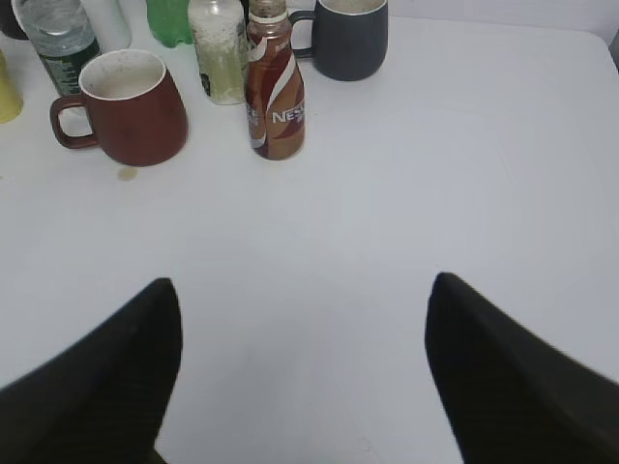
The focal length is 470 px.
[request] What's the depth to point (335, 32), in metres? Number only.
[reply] 0.510
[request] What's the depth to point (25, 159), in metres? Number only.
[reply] 0.476
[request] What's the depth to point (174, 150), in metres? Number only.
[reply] 0.471
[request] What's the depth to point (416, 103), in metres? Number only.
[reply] 0.530
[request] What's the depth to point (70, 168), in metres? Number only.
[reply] 0.469
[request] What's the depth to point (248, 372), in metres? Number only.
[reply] 0.345
